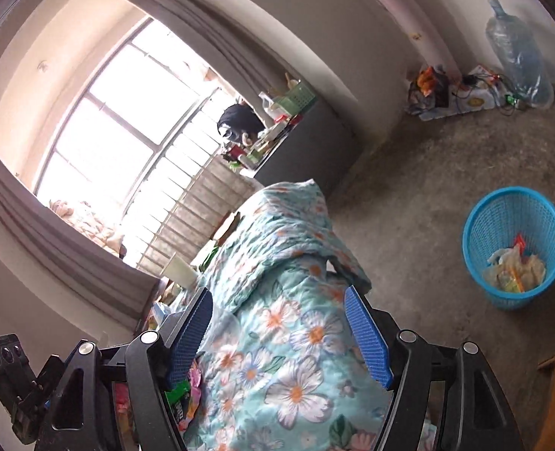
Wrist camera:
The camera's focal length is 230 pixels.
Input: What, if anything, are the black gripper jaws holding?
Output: Nothing, they look empty
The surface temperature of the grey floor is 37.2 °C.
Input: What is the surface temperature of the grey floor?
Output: The grey floor's surface temperature is 37.2 °C.
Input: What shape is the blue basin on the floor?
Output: The blue basin is round.
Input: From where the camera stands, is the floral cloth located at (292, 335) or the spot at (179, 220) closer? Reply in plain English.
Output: It's the floral cloth located at (292, 335).
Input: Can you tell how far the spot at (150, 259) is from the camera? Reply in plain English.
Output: Around 2.47 m.
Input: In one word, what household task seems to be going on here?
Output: Tidying
